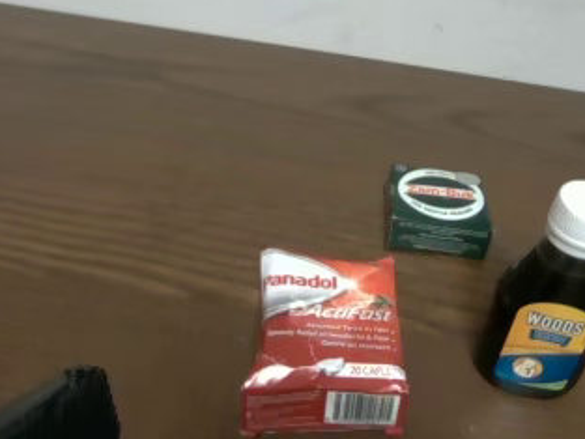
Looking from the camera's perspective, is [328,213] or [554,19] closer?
[328,213]

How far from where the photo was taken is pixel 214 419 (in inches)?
11.05

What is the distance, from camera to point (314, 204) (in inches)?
15.97

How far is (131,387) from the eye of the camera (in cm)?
29.3

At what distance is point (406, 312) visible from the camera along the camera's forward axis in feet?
1.09

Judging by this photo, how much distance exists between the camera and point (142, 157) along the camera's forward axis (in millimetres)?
442

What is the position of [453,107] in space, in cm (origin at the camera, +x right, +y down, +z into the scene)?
(14.5, -10.1, 52.9)

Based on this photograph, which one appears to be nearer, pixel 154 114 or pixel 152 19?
pixel 154 114

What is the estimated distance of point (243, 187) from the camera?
16.46 inches

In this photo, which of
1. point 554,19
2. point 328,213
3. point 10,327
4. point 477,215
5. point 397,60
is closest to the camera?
point 10,327

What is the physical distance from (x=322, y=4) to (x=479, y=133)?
0.662ft

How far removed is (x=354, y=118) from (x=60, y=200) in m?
0.23

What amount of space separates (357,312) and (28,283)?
0.585 feet

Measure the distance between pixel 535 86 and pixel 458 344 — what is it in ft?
1.20

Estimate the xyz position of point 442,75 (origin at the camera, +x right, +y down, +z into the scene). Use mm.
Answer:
(149, -143, 583)

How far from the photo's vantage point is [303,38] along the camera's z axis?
599mm

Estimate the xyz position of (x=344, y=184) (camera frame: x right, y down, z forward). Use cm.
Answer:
(3.8, -2.5, 42.7)

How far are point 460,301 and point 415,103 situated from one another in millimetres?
244

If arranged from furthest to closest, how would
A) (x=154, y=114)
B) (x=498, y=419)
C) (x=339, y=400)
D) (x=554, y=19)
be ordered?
(x=554, y=19) → (x=154, y=114) → (x=498, y=419) → (x=339, y=400)

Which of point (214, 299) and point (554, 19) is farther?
point (554, 19)

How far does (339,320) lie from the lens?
0.28m

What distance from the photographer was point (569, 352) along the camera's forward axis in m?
0.26

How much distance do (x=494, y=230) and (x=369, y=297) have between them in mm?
145
